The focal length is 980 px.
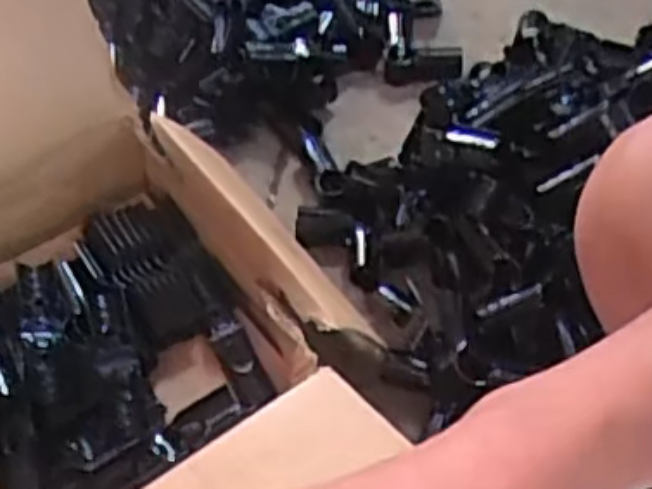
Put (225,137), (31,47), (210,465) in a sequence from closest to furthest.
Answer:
(210,465)
(31,47)
(225,137)

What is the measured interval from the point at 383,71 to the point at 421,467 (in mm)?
818

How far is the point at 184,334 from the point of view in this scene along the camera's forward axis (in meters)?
0.818

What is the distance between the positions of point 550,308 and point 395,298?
0.447 feet

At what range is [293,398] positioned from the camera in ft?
2.245

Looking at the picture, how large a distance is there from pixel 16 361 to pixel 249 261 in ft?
0.662

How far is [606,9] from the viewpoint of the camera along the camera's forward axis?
1.151 metres

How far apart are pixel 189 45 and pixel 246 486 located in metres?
0.546

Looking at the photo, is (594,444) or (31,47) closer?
(594,444)

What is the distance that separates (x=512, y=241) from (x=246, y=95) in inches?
13.52

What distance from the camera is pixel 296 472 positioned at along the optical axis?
661mm

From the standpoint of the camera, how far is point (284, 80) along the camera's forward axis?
3.343 feet

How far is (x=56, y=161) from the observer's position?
832 mm

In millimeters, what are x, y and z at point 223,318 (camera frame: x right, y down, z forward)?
(-86, 63, 818)

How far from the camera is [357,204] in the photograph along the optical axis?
3.050 feet

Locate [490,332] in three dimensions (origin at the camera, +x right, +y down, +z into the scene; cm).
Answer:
(12.6, 6.8, 75.6)

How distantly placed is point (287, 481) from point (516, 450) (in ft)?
1.226

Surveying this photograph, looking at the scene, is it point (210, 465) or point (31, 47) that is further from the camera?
point (31, 47)

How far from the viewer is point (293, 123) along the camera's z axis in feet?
3.369

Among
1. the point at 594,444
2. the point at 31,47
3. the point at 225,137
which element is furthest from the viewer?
the point at 225,137

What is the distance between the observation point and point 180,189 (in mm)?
846

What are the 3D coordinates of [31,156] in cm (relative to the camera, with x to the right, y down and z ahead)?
(-24.5, -7.3, 81.8)
